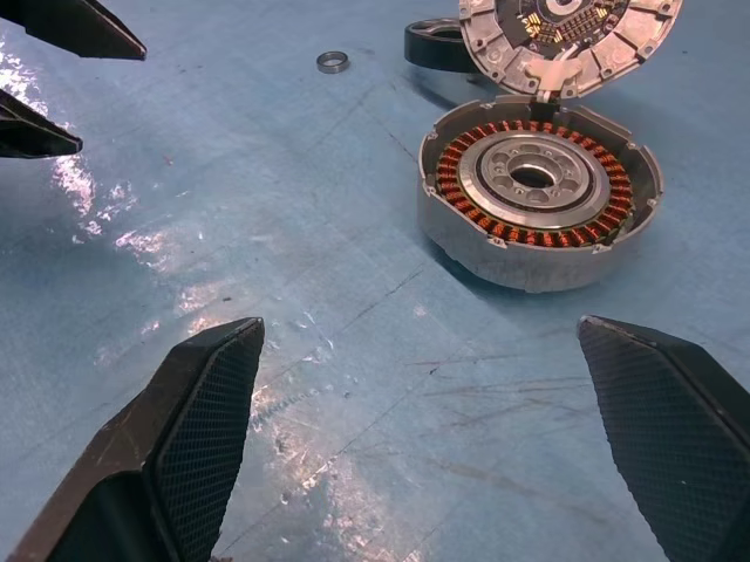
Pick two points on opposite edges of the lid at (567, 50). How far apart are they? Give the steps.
True size ≈ 8.0 cm
Edges: (469, 50), (655, 50)
Apparent size = 655 - 469 = 186 px
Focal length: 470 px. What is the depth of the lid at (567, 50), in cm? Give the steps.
Depth = focal length · true size / apparent size = 470 · 8.0 / 186 = 20.2 cm
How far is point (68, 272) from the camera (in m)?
0.20
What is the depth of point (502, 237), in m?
0.17
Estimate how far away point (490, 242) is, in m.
0.17
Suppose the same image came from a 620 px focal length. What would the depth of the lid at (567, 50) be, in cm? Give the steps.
Depth = focal length · true size / apparent size = 620 · 8.0 / 186 = 26.7 cm
